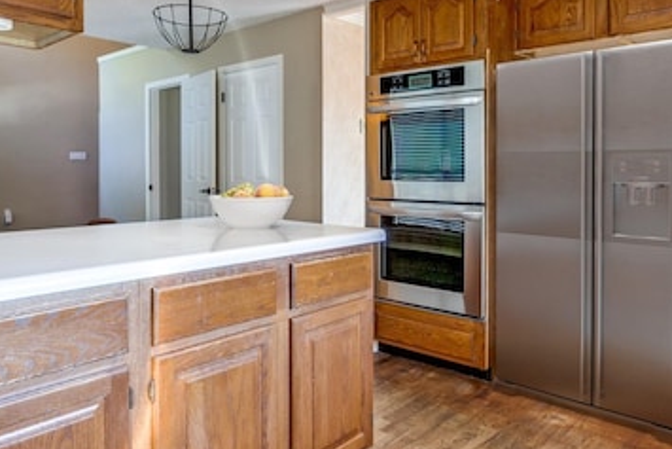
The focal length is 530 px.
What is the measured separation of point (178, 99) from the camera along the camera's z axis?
21.5ft

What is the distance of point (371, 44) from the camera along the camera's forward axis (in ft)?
10.9

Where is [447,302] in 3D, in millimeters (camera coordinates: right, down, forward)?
(640, 430, 3067)

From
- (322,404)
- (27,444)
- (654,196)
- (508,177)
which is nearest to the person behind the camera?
(27,444)

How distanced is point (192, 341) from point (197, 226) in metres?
0.74

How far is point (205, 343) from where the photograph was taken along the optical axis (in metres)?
1.51

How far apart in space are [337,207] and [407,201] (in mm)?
1514

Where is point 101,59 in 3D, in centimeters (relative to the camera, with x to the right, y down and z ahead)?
(-319, -226, 714)

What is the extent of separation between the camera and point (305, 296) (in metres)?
1.78

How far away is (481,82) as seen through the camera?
2.82 meters

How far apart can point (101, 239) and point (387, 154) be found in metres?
1.93

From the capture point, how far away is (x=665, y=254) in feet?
7.52

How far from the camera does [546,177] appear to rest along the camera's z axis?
2.63m

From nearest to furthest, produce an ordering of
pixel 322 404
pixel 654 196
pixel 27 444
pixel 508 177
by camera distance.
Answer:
pixel 27 444
pixel 322 404
pixel 654 196
pixel 508 177

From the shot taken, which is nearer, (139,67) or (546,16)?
(546,16)

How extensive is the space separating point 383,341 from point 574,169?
160 cm

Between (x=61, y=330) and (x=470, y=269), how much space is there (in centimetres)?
218

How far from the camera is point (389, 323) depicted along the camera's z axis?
3.38 m

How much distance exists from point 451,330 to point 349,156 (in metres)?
2.11

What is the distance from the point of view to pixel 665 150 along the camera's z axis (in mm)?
2252

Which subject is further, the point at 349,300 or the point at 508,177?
the point at 508,177

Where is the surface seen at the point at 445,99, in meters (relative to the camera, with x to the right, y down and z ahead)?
(0.63, -0.72, 2.97)

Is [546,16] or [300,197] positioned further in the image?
[300,197]
